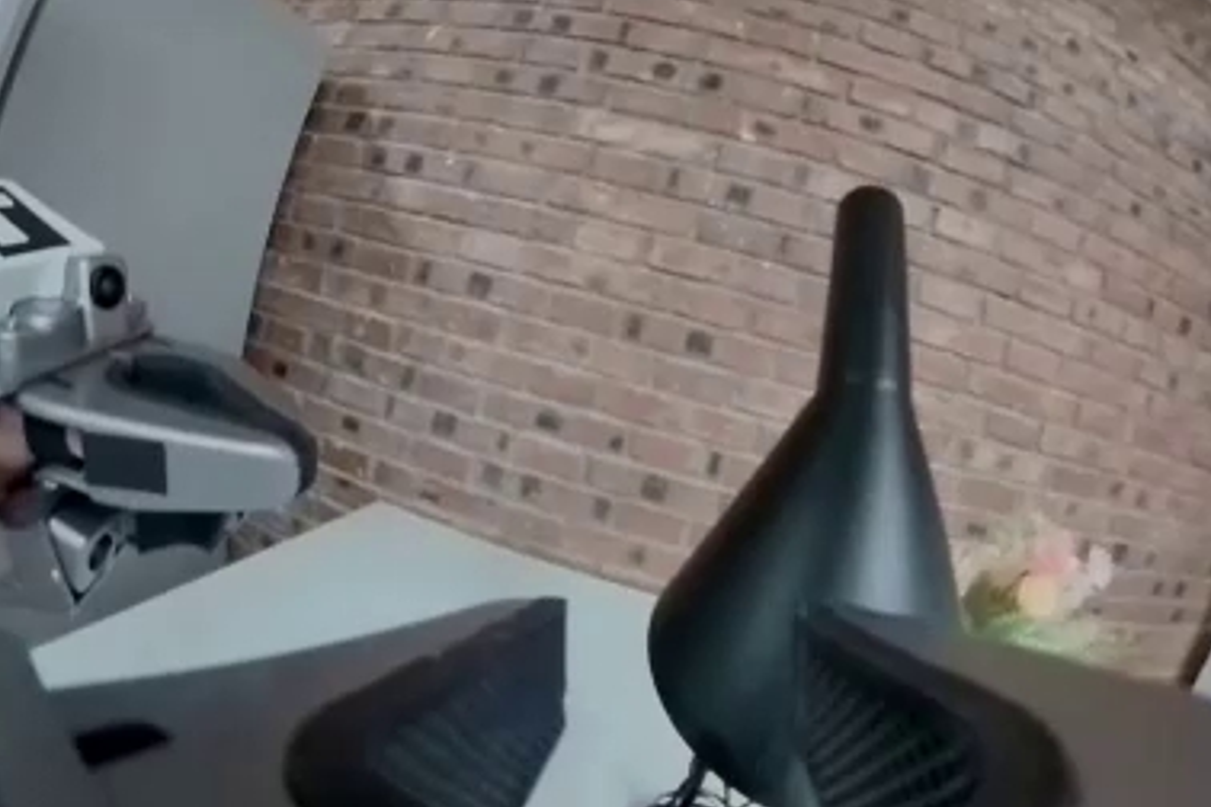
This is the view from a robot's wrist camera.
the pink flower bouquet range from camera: 342 millimeters
